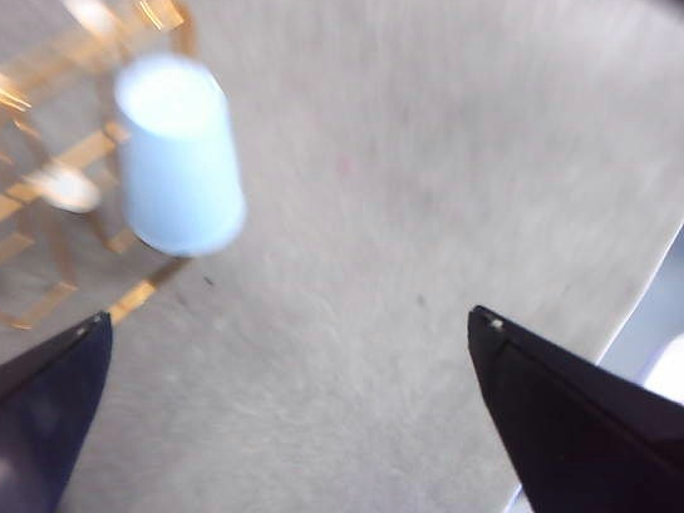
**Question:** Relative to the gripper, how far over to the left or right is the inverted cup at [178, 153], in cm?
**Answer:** left: 6 centimetres

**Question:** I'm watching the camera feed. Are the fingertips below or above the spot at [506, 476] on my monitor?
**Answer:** above

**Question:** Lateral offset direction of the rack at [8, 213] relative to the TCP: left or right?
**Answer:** left

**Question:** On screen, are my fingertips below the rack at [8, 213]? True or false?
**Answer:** true

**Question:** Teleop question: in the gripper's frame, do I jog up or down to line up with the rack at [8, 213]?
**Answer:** down

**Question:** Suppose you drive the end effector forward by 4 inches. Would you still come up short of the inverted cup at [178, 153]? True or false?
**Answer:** true

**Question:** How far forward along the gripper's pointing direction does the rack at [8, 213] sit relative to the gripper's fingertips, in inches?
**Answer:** 12 inches

